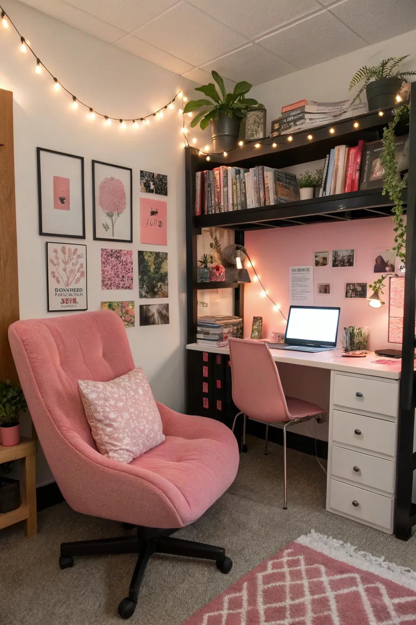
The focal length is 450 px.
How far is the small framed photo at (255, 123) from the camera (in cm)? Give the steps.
Endpoints: (255, 109), (255, 141)
True size ≈ 20.0 cm
Apparent size = 141 - 109 = 32 px
Depth = focal length × true size / apparent size = 450 × 20.0 / 32 = 281.2 cm
